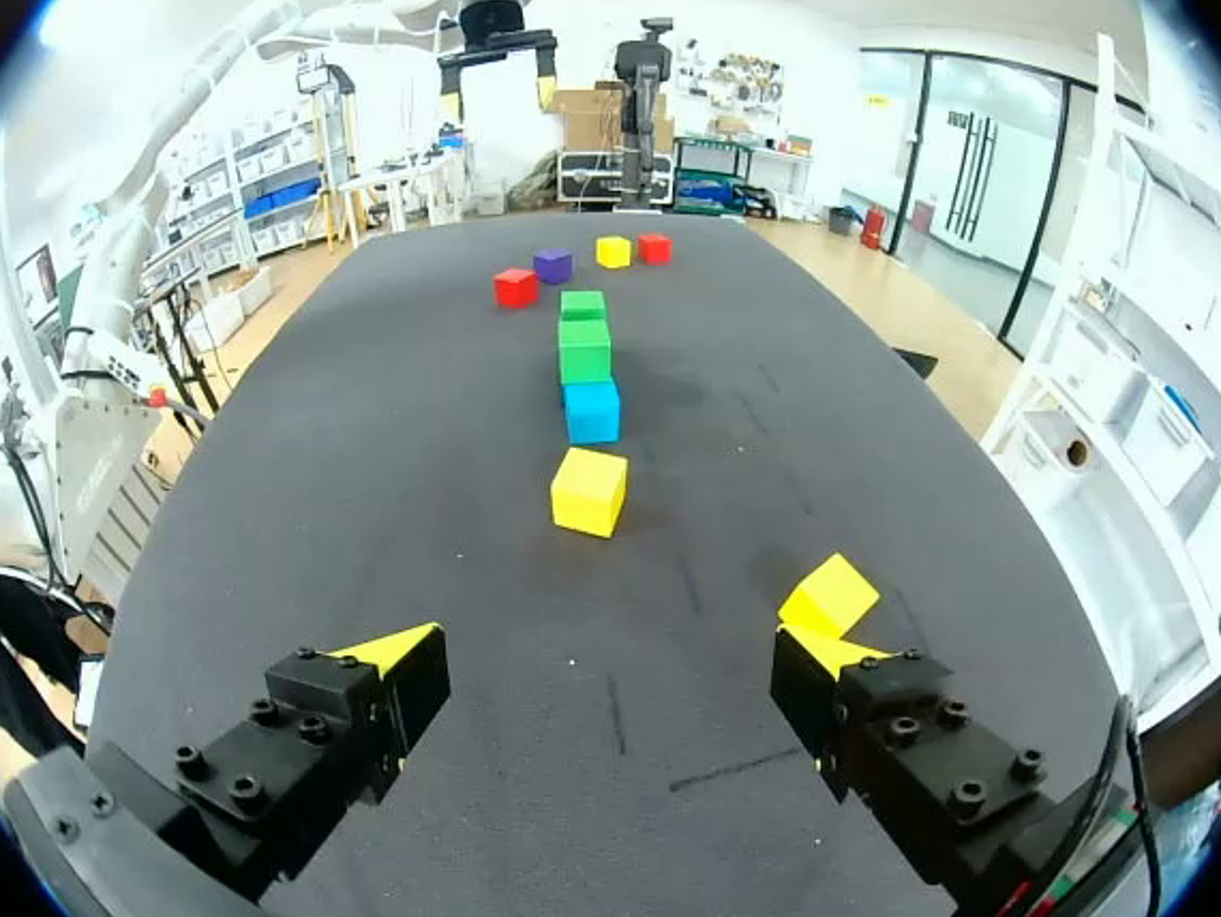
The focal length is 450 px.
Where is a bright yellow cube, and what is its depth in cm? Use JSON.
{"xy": [609, 251], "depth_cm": 48.8}
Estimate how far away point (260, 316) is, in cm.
217.0
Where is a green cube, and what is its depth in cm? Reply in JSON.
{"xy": [585, 348], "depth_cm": 25.4}
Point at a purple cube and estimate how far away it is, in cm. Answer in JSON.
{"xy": [553, 264], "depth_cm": 44.0}
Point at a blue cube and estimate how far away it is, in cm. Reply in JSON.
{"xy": [592, 401], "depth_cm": 26.3}
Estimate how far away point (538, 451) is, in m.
0.272
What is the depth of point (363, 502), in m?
0.235
